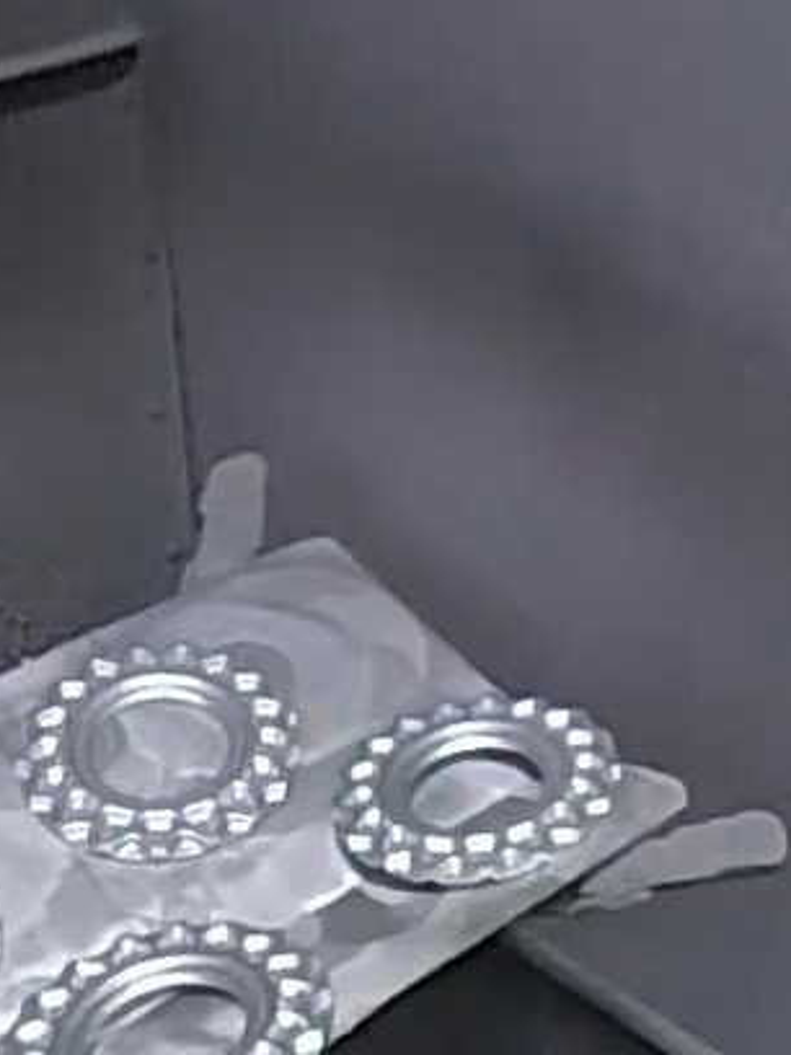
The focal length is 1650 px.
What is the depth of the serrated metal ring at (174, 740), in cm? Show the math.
Opposite edges: (19, 760), (292, 759)
Actual span ≈ 16.7 cm
Apparent span = sqrt((292 - 19)^2 + (760 - 759)^2) = 273 px
Depth = focal length * actual span / apparent span = 1650 * 16.7 / 273 = 100.9 cm
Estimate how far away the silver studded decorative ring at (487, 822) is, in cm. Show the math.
Opposite edges: (333, 819), (621, 766)
Actual span ≈ 17.3 cm
Apparent span = sqrt((621 - 333)^2 + (819 - 766)^2) = 293 px
Depth = focal length * actual span / apparent span = 1650 * 17.3 / 293 = 97.4 cm
